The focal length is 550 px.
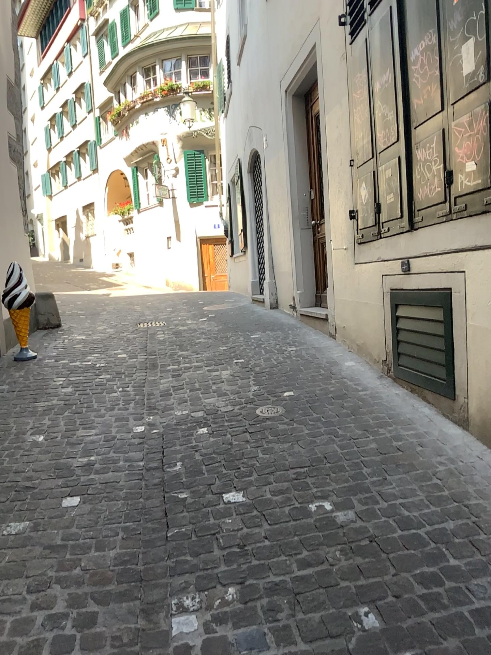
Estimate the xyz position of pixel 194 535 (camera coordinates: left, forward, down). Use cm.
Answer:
(22, 228, 87)

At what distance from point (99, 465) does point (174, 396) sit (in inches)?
44.3

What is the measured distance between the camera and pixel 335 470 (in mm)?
2689

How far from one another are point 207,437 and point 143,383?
50.1 inches

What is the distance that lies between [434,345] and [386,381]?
31.6 inches

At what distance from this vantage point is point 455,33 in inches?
107

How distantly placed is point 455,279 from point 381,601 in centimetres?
182

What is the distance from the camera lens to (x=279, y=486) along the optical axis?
260cm

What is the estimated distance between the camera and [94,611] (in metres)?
1.86

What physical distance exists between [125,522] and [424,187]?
2.43 meters

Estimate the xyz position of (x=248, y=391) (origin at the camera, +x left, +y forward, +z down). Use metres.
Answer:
(-0.01, 4.00, 0.48)

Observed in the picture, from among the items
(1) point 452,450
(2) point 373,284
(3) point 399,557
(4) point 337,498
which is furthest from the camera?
(2) point 373,284

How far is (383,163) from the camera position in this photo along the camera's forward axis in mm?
3814

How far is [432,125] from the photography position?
9.90ft

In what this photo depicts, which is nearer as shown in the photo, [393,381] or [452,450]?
[452,450]

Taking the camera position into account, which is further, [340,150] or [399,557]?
[340,150]

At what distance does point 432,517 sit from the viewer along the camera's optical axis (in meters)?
2.24

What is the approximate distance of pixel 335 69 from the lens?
4.74 m

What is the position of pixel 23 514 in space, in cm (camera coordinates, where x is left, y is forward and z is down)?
(102, 249, 86)

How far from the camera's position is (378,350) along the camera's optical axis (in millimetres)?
4281

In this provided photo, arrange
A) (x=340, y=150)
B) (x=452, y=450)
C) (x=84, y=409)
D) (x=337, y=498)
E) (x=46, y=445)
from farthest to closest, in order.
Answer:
1. (x=340, y=150)
2. (x=84, y=409)
3. (x=46, y=445)
4. (x=452, y=450)
5. (x=337, y=498)

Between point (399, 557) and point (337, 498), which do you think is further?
point (337, 498)

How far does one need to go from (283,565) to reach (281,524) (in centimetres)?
26
